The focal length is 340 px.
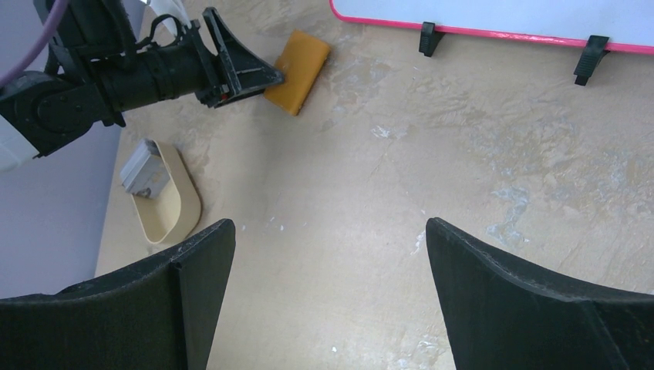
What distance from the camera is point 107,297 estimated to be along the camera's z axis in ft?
0.22

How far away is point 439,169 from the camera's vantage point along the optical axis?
357 millimetres

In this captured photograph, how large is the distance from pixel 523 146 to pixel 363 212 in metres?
0.18

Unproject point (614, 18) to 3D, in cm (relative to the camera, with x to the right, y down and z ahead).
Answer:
(21.8, -13.4, 25.7)

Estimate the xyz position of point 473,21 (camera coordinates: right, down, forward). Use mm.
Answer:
(138, -167, 328)

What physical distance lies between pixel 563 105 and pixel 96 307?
37.0 cm

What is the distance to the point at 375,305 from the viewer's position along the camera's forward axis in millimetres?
371

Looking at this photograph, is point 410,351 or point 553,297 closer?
point 553,297

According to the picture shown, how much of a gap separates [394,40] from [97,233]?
72.5 centimetres

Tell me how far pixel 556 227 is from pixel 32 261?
0.85m

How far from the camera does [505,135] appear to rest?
32.9 cm

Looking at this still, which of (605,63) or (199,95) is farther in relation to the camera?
(199,95)

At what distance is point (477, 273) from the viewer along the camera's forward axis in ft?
0.32

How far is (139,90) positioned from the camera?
358 mm

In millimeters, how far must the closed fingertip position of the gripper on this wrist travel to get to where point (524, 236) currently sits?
239

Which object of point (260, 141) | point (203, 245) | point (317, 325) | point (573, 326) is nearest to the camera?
point (573, 326)

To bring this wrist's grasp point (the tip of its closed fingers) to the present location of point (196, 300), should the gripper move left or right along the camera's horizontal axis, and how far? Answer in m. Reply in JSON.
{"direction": "left", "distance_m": 0.042}

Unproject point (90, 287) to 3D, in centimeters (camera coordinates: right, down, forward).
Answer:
(-5.5, 2.2, 7.5)

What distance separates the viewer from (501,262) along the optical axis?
0.09 m

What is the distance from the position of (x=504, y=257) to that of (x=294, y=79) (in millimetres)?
409

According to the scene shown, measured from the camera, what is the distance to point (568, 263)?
287 mm

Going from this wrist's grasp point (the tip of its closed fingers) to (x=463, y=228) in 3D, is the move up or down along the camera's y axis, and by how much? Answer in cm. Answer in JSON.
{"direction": "down", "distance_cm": 2.3}

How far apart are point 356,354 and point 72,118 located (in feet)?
1.24

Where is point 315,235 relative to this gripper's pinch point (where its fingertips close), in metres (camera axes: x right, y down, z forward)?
(-0.021, 0.041, 0.274)

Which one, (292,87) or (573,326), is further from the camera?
(292,87)

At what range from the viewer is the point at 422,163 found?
36.8 centimetres

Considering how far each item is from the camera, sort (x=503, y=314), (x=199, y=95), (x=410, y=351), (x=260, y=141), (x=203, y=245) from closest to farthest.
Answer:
(x=503, y=314) → (x=203, y=245) → (x=410, y=351) → (x=199, y=95) → (x=260, y=141)
